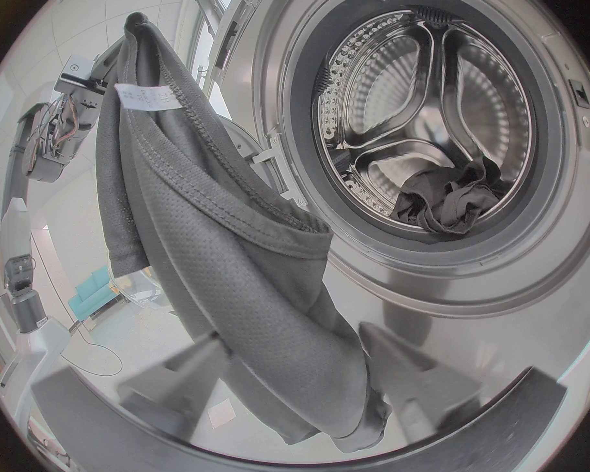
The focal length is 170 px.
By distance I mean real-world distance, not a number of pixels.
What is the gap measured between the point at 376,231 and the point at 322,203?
92mm

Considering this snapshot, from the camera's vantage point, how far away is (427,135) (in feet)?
0.901

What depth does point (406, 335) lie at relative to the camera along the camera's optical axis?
0.730ft

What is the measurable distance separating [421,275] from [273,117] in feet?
1.053

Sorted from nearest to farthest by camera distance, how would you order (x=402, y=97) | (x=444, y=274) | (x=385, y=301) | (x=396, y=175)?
(x=444, y=274) → (x=385, y=301) → (x=402, y=97) → (x=396, y=175)

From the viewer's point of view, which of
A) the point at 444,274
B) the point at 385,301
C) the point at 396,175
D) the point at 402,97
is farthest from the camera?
the point at 396,175

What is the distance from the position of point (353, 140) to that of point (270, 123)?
298 mm

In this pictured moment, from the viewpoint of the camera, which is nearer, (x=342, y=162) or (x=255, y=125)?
(x=255, y=125)

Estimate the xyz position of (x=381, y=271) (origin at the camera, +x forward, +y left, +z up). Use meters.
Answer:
(0.228, -0.128, -0.052)

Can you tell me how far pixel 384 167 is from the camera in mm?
411

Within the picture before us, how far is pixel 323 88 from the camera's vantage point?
7.92 inches

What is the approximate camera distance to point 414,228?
0.216m

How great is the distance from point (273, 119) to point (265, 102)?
1.38 inches

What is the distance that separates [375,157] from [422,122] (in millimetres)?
162

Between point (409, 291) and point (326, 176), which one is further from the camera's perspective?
point (326, 176)

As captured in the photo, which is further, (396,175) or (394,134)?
(396,175)

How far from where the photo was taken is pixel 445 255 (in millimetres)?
143

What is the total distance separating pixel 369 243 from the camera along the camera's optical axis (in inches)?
8.62

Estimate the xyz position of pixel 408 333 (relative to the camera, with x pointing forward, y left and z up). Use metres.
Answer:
(0.219, -0.186, -0.161)

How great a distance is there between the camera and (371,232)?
22.9cm

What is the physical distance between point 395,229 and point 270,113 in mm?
275

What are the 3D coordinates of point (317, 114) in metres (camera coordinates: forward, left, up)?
(0.240, -0.037, 0.203)

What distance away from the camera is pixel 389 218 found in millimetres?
254
